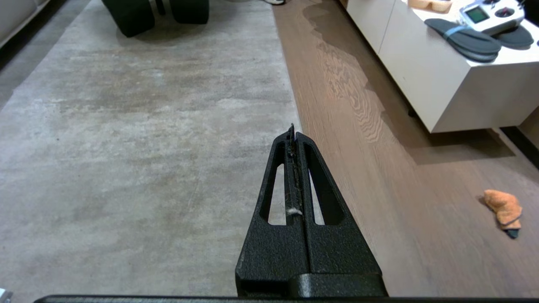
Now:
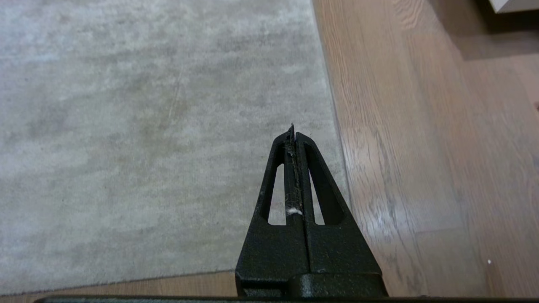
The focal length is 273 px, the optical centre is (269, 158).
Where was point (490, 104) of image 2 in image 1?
[442, 197]
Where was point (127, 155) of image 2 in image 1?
[151, 236]
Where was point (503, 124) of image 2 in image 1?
[454, 213]
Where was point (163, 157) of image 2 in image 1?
[181, 238]
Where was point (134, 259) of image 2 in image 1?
out of view
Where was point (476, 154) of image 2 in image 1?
[437, 237]
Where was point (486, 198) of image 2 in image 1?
[451, 275]
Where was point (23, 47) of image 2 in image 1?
[82, 152]
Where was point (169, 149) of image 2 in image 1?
[186, 232]
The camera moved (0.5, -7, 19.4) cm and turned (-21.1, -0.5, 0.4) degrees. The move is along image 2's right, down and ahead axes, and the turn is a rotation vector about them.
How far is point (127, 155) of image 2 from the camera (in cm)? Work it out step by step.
Same point in image 1: (151, 236)
Lens distortion: small
Without the rotation = (151, 236) rotated by (21.1, 0.5, -0.4) degrees = (158, 134)
Parallax in x = 158 - 127 = 31 px
Pixels from centre = 158 - 269 = -111 px
Depth = (focal length * move right - pixels from centre * move ahead) / parallax = (273 * 0.5 - (-111) * 19.4) / 31 = (136.5 - (-2153.4)) / 31 = 2289.9 / 31 = 73.9 cm
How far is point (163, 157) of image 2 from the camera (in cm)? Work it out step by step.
Same point in image 1: (181, 238)
Lens distortion: small
Without the rotation = (181, 238) rotated by (21.1, 0.5, -0.4) degrees = (187, 136)
Parallax in x = 187 - 163 = 24 px
Pixels from centre = 187 - 269 = -82 px
Depth = (focal length * move right - pixels from centre * move ahead) / parallax = (273 * 0.5 - (-82) * 19.4) / 24 = (136.5 - (-1590.8)) / 24 = 1727.3 / 24 = 72.0 cm
